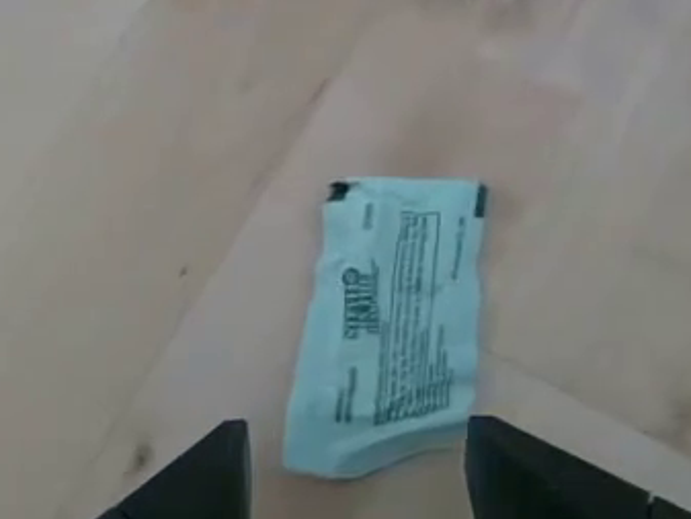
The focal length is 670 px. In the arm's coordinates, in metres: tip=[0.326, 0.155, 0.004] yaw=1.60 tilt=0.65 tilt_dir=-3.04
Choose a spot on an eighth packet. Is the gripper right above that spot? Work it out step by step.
Eighth packet: pixel (388, 325)
Spot straight below the gripper: (353, 440)
Offset right in the picture ≈ 0.007 m
Offset up in the picture ≈ 0.020 m
Picture right, in the arm's axes = (cos(yaw), sin(yaw)) = (cos(1.60), sin(1.60)) = (-0.029, 1.000)
Picture up, in the arm's axes = (-sin(yaw), cos(yaw)) = (-1.000, -0.029)
Move = offset right × picture right + offset up × picture up = 0.007 × (-0.029, 1.000) + 0.020 × (-1.000, -0.029) = (-0.020, 0.006) m
Goal = tip + move = (0.326, 0.155) + (-0.020, 0.006) = (0.306, 0.161) m
Length of the move = √((-0.020)² + 0.006²) = 0.021 m
Lined up (within 0.02 m)? 0.021 ≥ 0.02, so no
